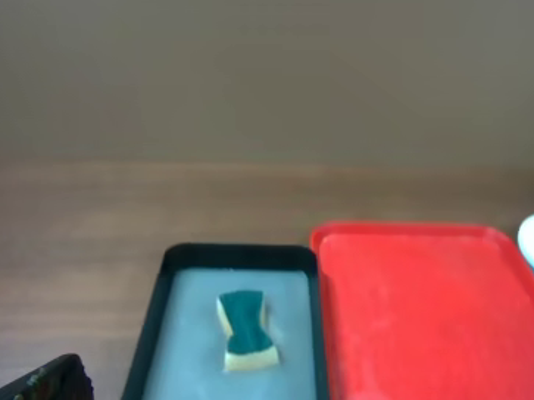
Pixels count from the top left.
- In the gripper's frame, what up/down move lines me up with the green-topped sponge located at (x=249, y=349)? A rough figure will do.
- It's 27 cm down.
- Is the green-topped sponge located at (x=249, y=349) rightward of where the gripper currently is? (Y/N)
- N.
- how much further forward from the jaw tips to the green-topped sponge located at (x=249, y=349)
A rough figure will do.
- I'd say 30 cm.
